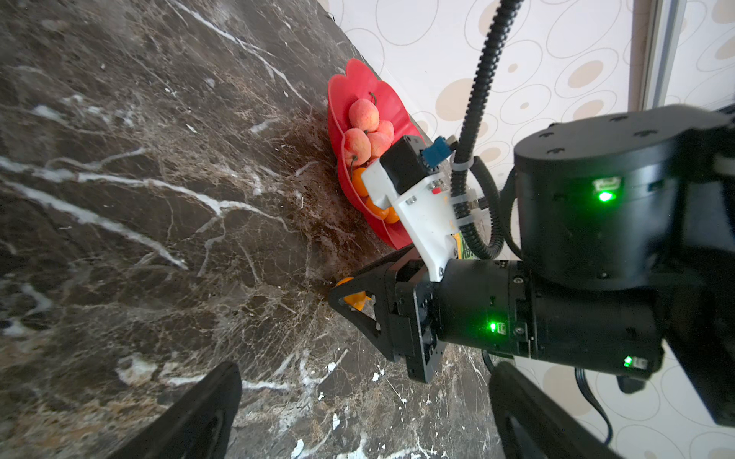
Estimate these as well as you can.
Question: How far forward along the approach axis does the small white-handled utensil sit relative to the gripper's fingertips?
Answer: I don't see any small white-handled utensil in this image.

Question: Can you see the bowl? True or false?
Answer: True.

